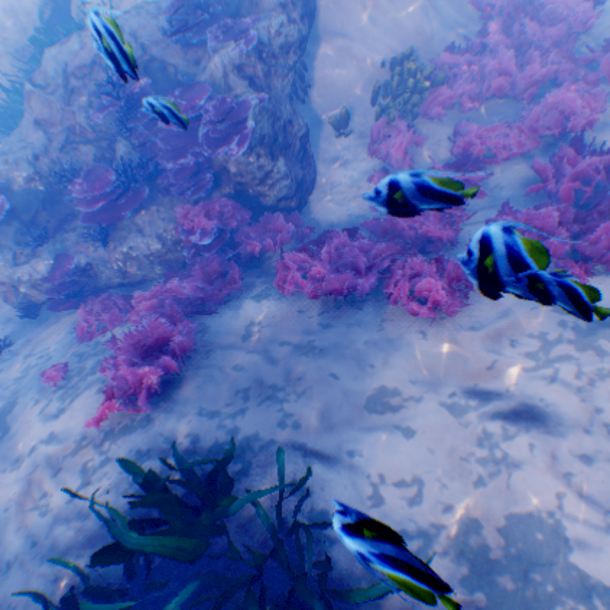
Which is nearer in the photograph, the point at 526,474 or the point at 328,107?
the point at 526,474

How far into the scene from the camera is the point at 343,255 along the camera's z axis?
6.87 m

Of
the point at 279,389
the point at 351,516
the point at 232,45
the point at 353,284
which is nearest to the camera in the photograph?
the point at 351,516

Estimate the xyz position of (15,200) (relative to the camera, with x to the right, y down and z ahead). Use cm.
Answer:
(-584, -211, 917)

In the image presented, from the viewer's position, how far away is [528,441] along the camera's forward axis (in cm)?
468

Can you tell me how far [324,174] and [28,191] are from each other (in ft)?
19.7

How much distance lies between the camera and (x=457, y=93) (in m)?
9.30

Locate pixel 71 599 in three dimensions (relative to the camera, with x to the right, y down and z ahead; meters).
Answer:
(-2.19, 2.75, 4.25)

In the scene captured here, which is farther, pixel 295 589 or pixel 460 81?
pixel 460 81

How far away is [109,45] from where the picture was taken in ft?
11.8

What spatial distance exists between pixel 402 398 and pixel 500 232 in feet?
11.4

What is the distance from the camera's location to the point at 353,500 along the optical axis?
457cm

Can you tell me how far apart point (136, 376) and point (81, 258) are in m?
4.15

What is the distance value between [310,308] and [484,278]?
14.3 feet

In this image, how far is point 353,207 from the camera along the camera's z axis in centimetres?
863

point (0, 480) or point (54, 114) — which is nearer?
point (0, 480)

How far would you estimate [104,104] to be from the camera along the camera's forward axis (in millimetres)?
8421

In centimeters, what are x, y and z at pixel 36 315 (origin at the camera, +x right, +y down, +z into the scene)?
(-553, 22, 938)

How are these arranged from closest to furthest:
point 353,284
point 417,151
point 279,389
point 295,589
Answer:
1. point 295,589
2. point 279,389
3. point 353,284
4. point 417,151

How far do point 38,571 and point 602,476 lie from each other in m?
5.67

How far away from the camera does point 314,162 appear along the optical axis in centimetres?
985

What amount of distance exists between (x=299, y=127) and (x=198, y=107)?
1926mm

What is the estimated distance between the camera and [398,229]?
740cm
